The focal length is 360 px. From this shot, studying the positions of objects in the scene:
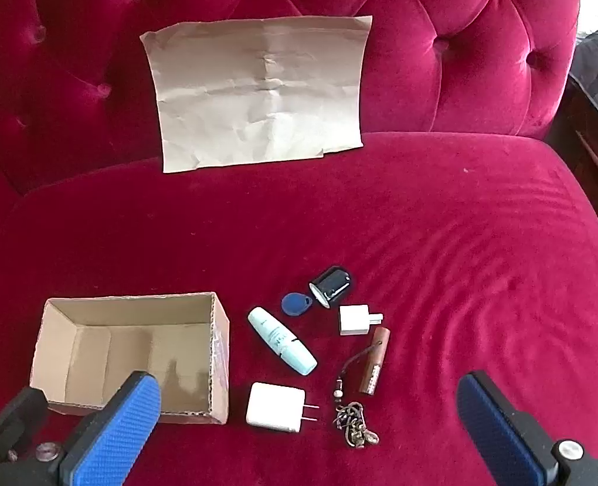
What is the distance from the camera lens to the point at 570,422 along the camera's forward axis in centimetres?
29.2

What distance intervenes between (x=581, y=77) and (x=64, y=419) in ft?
3.748

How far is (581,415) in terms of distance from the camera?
29.4cm

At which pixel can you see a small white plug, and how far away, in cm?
[357, 320], 35.7 cm

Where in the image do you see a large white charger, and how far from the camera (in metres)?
(277, 407), 0.316 metres

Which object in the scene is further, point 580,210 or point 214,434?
point 580,210

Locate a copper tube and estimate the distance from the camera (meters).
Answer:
[375,360], 0.344 meters

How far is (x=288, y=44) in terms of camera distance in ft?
1.448

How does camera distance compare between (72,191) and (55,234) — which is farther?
(72,191)

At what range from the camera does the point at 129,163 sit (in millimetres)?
568

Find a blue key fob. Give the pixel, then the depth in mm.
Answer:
(296, 301), 396 mm

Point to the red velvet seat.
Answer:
(435, 262)

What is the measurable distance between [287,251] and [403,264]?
5.56 inches

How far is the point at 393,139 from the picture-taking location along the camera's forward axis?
21.58 inches

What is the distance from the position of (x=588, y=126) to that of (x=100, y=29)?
1001 millimetres

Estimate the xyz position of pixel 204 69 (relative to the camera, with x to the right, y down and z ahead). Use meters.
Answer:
(-0.136, -0.251, 0.465)

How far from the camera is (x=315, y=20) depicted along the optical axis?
40.6 cm

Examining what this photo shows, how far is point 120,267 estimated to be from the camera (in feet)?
1.435

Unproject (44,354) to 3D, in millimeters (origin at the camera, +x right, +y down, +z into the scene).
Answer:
(-283, 117, 311)

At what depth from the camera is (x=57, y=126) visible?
0.506 metres

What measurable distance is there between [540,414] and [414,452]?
161 mm

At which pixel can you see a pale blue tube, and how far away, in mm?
[283,341], 353 mm

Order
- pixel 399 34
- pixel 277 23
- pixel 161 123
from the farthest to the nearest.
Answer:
pixel 161 123 > pixel 399 34 > pixel 277 23
